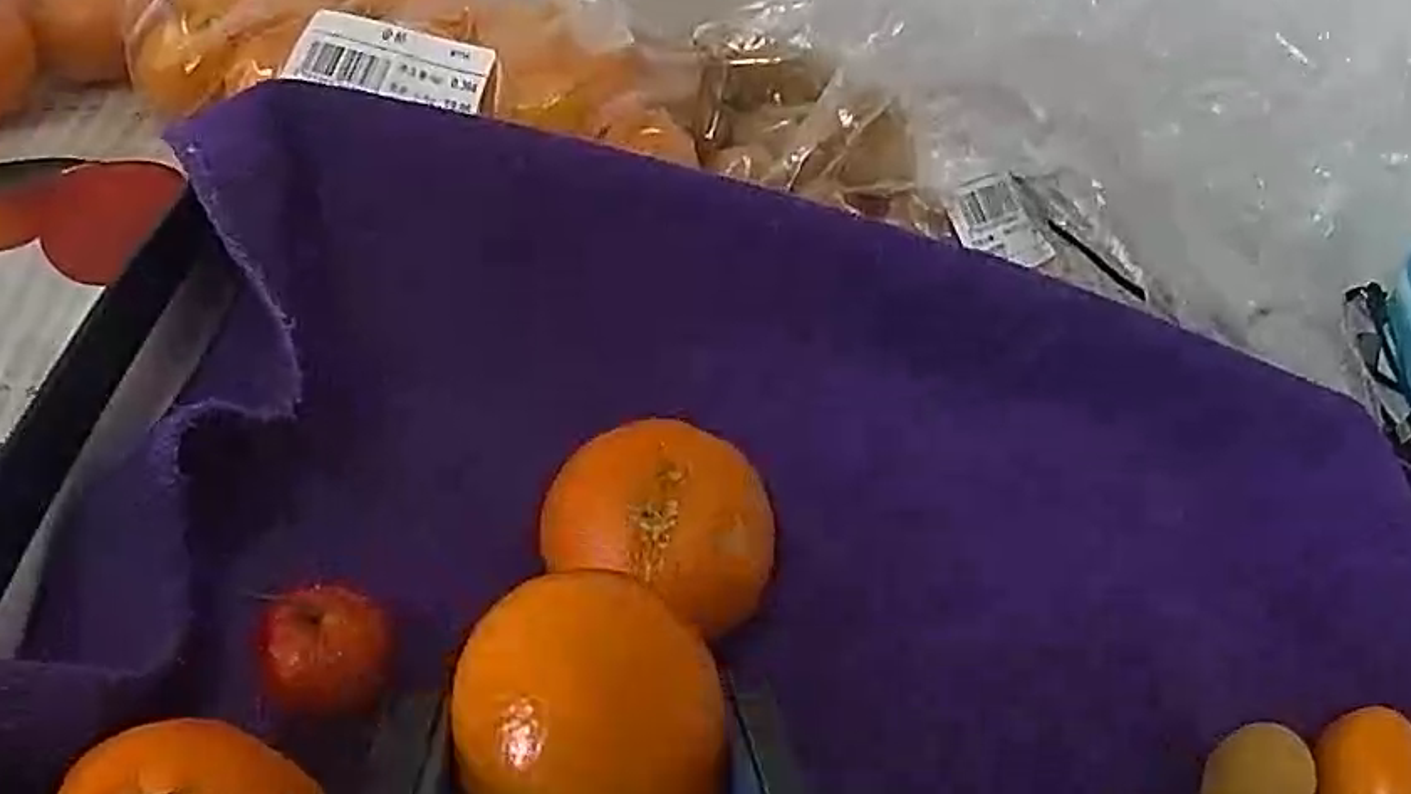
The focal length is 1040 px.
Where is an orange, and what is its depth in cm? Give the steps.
Pixel: (588, 699)
Edges: (452, 729), (723, 729)
Span in the image = 723 - 452 = 271 px
True span ≈ 2.9 cm
Depth = focal length · true span / span in the image = 1040 · 2.9 / 271 = 11.1 cm
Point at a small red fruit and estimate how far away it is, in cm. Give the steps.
Pixel: (328, 645)
Edges: (257, 651), (391, 651)
Span in the image = 391 - 257 = 134 px
True span ≈ 2.1 cm
Depth = focal length · true span / span in the image = 1040 · 2.1 / 134 = 16.3 cm
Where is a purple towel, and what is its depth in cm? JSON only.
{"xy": [1072, 539], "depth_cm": 22.8}
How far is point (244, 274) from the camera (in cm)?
19.4
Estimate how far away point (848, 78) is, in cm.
27.6
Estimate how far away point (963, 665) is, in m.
0.195
